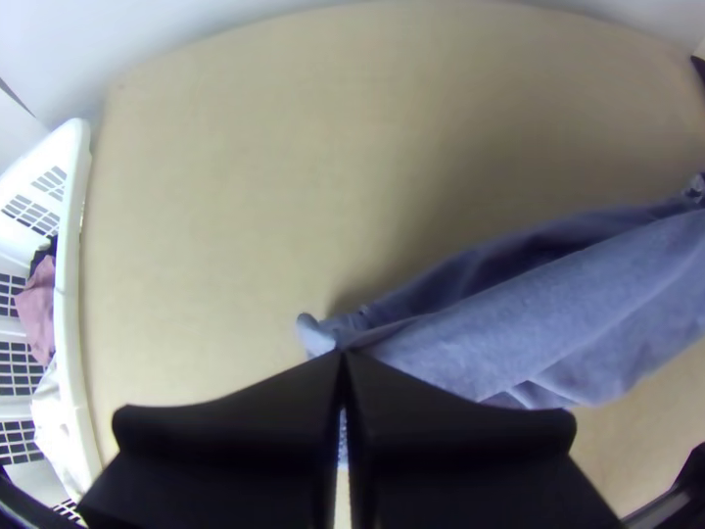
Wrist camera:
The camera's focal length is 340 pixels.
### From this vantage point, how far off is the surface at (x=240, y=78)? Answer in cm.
28.4 centimeters

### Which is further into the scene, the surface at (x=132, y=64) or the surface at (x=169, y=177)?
the surface at (x=132, y=64)

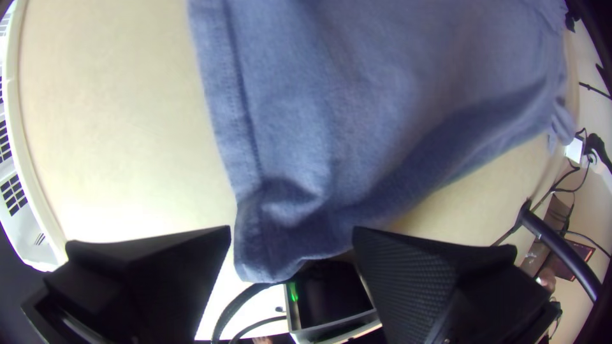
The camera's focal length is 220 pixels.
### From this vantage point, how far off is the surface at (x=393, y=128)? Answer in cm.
11.6 centimeters

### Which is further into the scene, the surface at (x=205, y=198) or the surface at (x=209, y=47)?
the surface at (x=205, y=198)

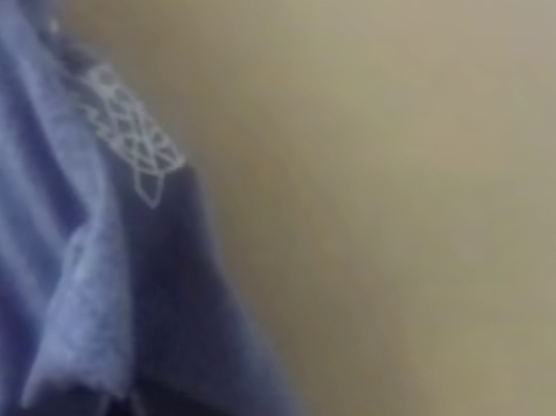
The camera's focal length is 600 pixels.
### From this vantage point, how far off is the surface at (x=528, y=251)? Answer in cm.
25.6 centimeters

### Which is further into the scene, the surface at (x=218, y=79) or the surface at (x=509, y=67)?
the surface at (x=509, y=67)

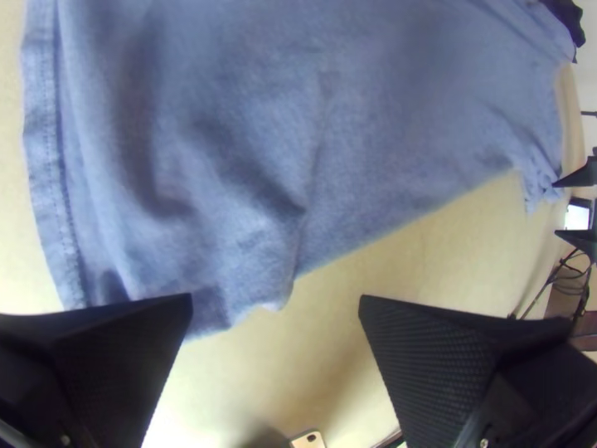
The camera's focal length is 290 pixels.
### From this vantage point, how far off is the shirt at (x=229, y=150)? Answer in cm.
12.6 centimeters

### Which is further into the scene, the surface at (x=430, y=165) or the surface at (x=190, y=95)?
the surface at (x=430, y=165)

